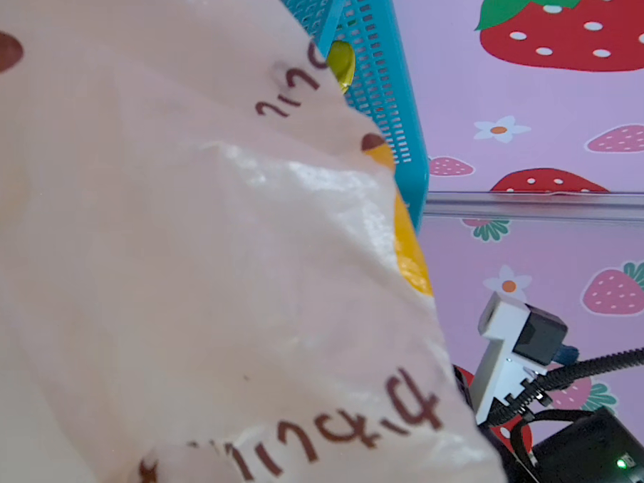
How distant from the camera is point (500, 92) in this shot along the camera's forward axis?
0.634 metres

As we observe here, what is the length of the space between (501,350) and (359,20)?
297 millimetres

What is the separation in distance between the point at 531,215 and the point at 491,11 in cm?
42.4

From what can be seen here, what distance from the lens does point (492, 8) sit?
1.685 feet

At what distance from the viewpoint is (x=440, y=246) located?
0.914 meters

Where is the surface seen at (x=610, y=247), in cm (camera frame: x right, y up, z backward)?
(40.0, -1.0, -84.0)

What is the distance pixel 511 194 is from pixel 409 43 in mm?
393

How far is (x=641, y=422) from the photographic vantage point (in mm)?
763

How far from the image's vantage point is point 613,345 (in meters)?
0.800

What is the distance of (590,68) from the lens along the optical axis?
584 millimetres

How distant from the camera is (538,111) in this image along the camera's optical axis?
664mm

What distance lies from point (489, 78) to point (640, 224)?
1.235ft

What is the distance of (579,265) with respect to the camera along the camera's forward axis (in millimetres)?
845

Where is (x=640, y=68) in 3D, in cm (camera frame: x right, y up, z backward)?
(29.9, 16.0, -57.9)

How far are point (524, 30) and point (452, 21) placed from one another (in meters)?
0.067

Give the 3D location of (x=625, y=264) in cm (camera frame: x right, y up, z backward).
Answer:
(41.3, -3.3, -82.8)

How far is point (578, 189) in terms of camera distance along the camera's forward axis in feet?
2.751
